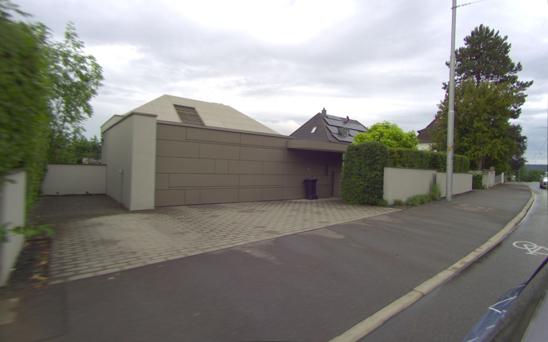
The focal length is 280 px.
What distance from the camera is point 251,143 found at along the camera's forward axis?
445 inches

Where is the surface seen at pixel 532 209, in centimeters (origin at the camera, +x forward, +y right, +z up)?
(1079, 997, -155)

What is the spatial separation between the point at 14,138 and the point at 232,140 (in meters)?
7.67

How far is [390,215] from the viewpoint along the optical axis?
7854 millimetres

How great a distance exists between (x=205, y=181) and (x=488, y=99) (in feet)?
92.6

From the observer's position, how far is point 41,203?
9238 millimetres

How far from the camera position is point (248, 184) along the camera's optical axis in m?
11.3

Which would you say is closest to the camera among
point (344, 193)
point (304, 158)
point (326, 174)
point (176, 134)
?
point (176, 134)

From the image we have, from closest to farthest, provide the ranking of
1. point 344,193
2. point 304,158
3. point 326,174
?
point 344,193, point 304,158, point 326,174

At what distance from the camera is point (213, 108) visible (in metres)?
30.2

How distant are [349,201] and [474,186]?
52.3 feet

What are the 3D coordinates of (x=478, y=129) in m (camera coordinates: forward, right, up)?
(28.76, 21.14, 3.72)

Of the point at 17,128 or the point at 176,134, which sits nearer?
the point at 17,128

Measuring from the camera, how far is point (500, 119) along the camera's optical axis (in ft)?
86.8

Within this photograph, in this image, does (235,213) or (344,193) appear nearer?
(235,213)

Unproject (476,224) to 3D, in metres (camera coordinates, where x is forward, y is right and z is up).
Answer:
(7.44, 5.43, -1.43)

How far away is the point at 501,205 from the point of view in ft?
35.6

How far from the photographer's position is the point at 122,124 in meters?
9.88

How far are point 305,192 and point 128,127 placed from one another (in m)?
7.80

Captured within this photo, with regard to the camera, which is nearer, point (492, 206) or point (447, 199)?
point (492, 206)

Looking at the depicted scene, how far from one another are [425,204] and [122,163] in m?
10.7

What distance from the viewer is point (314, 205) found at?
9.92 m

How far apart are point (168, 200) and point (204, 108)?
21.3 meters
